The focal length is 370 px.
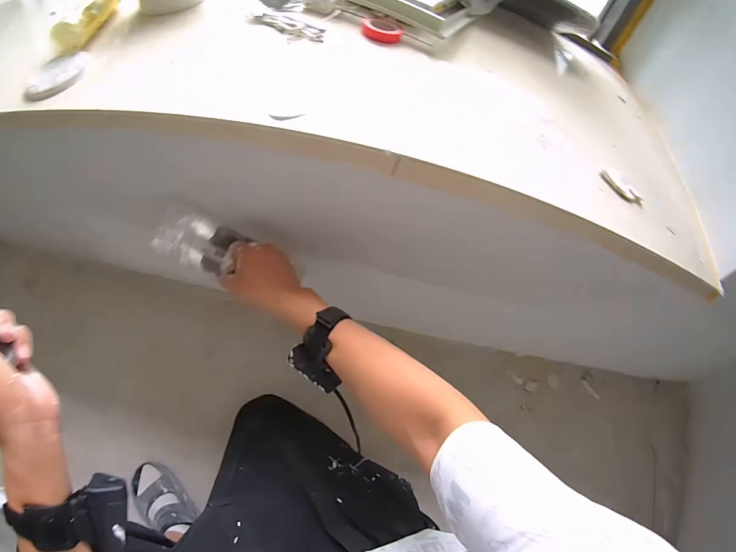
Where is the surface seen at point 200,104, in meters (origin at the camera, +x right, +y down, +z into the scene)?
(-0.167, -0.179, 0.326)

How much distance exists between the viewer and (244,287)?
1.425 ft

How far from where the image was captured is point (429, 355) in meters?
0.856

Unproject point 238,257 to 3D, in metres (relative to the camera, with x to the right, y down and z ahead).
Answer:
(-0.164, -0.024, 0.456)

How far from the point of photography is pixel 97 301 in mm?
708

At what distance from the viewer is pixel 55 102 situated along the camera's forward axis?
0.292 meters

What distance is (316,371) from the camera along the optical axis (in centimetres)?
42.5

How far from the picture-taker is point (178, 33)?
0.392 metres

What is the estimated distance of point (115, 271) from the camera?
736 mm

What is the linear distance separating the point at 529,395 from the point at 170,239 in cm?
87.1

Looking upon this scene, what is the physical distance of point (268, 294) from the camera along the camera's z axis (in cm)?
42.3

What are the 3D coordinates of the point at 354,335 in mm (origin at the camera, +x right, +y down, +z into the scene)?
(-14, 62, 390)

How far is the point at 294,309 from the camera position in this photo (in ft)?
1.337

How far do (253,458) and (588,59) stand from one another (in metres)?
1.115
